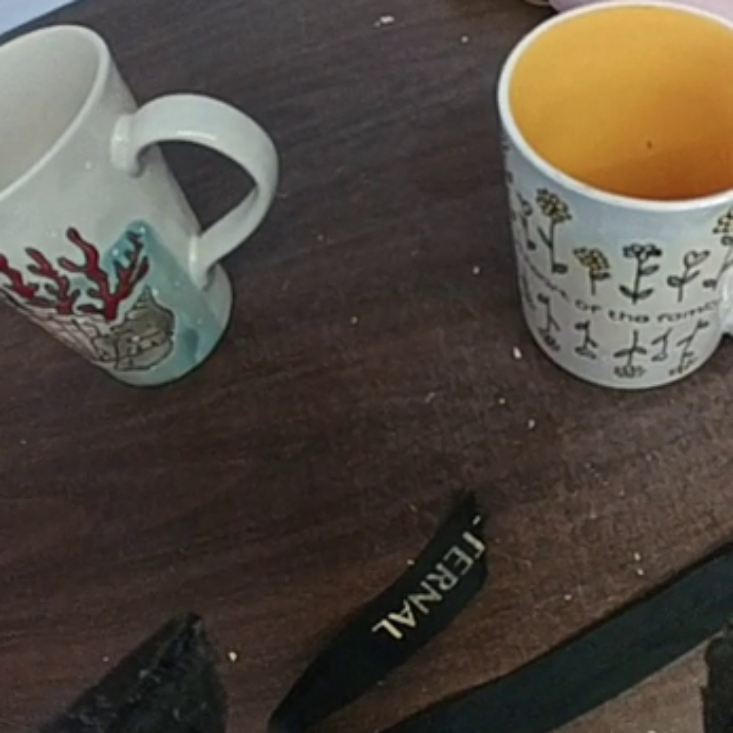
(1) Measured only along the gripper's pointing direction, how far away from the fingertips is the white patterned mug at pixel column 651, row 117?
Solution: 18.0 centimeters in the pointing direction.
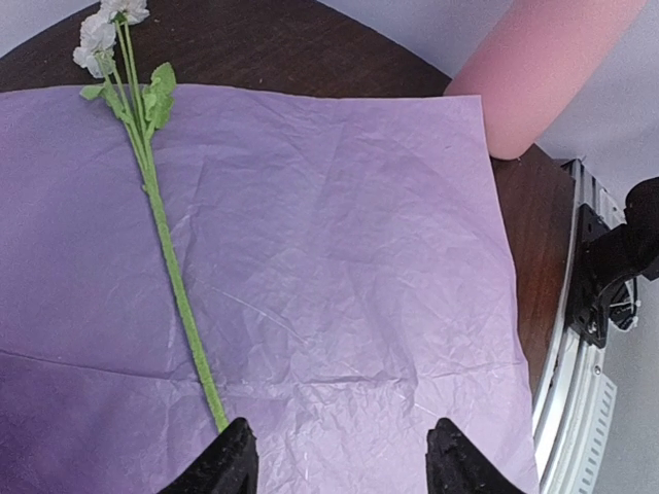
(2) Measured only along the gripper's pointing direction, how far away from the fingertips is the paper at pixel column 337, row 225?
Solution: 18.8 centimeters in the pointing direction.
